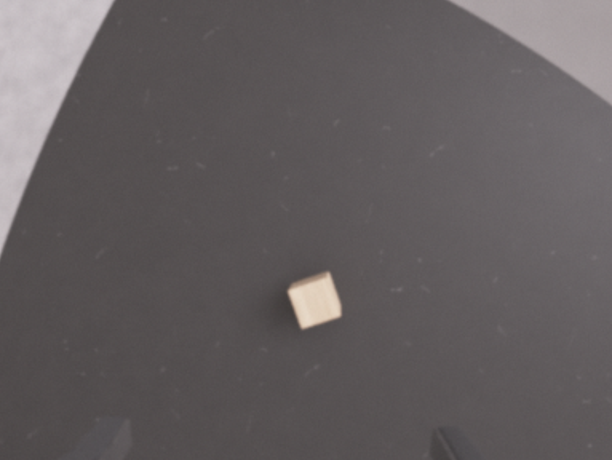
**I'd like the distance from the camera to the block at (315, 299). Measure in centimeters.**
42.0 cm

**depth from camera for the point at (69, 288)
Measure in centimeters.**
46.8 cm

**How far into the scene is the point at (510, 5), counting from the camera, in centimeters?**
82.5 cm

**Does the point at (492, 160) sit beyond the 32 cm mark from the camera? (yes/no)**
Yes

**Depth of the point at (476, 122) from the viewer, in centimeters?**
43.3 cm

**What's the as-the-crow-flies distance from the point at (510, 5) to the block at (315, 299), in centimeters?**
68.5 cm

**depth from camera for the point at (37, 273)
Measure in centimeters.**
46.9 cm

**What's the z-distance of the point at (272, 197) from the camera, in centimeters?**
44.9 cm

